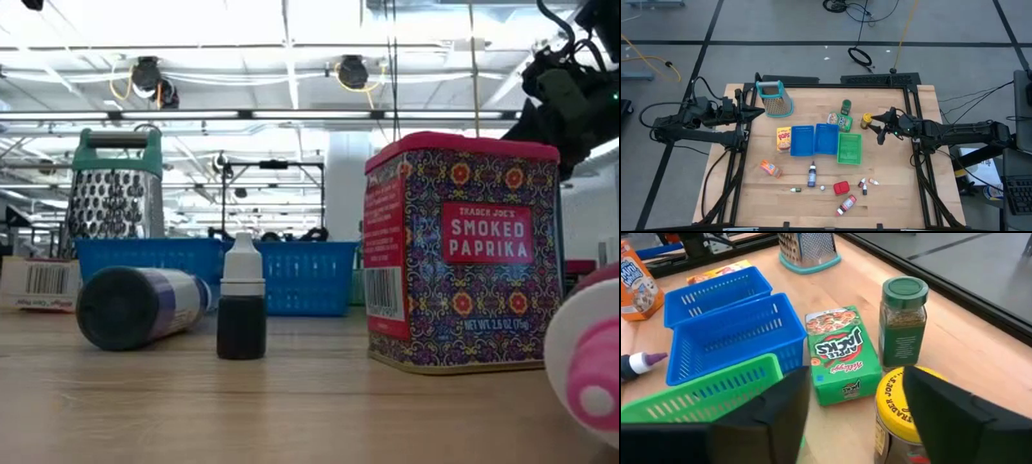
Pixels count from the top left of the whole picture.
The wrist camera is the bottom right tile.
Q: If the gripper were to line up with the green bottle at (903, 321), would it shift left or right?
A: right
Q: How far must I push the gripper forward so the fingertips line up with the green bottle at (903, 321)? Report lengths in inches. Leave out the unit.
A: 5.1
